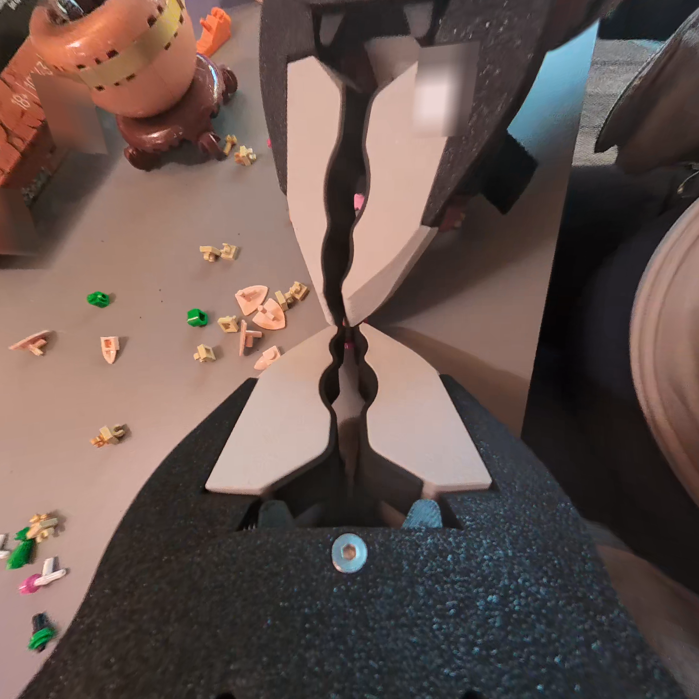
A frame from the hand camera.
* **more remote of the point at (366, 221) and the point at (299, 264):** The point at (299, 264)
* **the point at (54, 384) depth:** 17.9 centimetres
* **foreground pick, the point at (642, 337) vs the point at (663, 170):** The point at (642, 337)
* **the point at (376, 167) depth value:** 9.4 centimetres
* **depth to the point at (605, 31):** 22.5 centimetres
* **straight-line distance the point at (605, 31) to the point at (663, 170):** 12.0 centimetres
